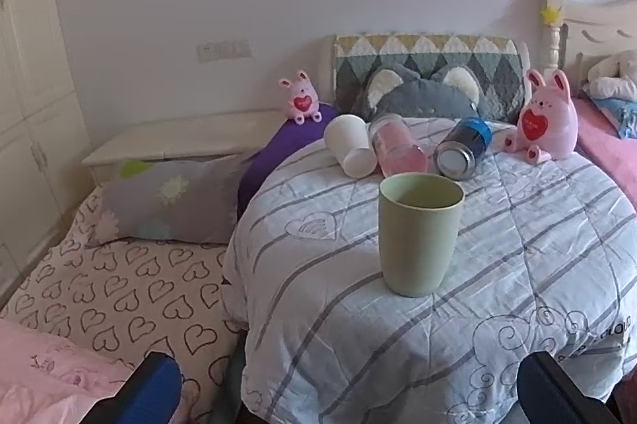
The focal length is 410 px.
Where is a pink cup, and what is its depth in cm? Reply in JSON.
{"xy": [397, 144], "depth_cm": 54.9}
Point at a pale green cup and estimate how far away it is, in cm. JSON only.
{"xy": [418, 233], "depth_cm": 34.2}
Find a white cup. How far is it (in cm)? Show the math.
Pixel: (350, 141)
Edge pixels: (330, 152), (370, 141)
Apparent span = sqrt((370 - 330)^2 + (152 - 141)^2) = 41 px
Real span ≈ 6.2 cm
Depth = focal length * real span / apparent span = 410 * 6.2 / 41 = 62.0 cm
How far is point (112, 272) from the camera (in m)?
1.137
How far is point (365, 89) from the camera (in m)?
1.284
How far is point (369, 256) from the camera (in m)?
0.443
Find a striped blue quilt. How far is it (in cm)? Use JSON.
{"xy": [488, 326], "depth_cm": 35.5}
